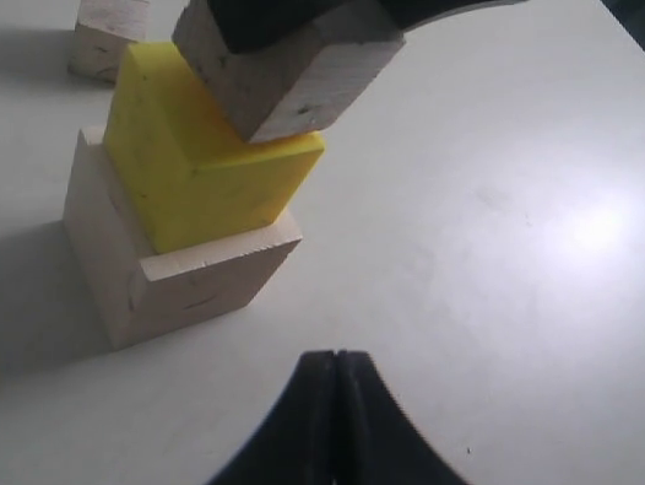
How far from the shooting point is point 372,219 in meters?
0.436

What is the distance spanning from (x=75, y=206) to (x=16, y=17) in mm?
164

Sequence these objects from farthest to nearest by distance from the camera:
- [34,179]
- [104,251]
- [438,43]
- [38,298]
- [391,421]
1. [438,43]
2. [34,179]
3. [38,298]
4. [104,251]
5. [391,421]

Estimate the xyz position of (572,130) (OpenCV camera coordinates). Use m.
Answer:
(0.259, -0.116, 0.623)

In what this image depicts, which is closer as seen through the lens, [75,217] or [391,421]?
[391,421]

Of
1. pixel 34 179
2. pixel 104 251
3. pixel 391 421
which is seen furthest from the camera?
pixel 34 179

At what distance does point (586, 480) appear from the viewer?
40.2cm

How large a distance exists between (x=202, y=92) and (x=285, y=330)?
0.563 ft

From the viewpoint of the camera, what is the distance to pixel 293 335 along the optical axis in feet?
1.180

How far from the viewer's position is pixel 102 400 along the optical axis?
296 mm

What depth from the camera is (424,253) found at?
442 millimetres

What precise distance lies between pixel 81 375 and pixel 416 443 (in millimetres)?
253

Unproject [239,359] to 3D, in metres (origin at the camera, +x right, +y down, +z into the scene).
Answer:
(-0.046, 0.065, 0.338)

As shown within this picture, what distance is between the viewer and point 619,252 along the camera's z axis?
0.552 meters

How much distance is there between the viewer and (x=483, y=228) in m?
0.484

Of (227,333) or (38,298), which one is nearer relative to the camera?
(38,298)

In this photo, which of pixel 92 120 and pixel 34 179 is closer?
pixel 34 179

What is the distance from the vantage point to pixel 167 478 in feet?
0.958

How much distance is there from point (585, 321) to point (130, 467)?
361 millimetres

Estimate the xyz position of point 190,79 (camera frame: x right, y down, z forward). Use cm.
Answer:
(-5.0, -6.1, 22.8)

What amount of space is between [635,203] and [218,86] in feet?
1.767

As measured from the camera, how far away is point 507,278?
46.8 cm

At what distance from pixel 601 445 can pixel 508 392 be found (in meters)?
0.081
